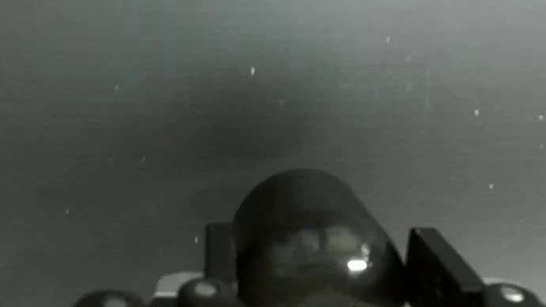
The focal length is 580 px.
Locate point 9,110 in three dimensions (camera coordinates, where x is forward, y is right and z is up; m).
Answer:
(0.212, -0.099, 0.016)

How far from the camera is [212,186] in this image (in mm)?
231

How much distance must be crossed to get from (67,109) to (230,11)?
7.0 centimetres

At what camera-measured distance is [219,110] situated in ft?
0.728

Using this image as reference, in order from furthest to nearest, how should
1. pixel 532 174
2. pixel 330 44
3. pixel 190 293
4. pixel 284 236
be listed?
pixel 532 174, pixel 330 44, pixel 284 236, pixel 190 293

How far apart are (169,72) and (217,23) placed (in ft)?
0.082

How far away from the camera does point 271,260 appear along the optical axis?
6.44 inches

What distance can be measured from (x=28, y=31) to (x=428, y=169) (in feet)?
0.528

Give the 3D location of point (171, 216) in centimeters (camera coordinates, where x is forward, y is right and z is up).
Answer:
(23.3, -4.1, -2.6)

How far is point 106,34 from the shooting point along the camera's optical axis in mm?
208

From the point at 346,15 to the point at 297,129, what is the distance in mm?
45

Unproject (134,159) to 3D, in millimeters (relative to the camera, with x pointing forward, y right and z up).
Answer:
(223, -54, -2)

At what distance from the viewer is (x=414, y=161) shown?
23.8 centimetres

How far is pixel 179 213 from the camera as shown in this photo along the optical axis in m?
0.233

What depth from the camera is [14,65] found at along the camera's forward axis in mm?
208

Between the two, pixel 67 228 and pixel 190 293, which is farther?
pixel 67 228

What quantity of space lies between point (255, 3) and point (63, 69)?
7.4 cm

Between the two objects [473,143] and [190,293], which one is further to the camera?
[473,143]

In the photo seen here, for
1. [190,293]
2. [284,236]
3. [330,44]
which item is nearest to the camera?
[190,293]

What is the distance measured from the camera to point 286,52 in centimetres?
21.8

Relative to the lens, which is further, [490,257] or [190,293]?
[490,257]

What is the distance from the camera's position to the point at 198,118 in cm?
22.2
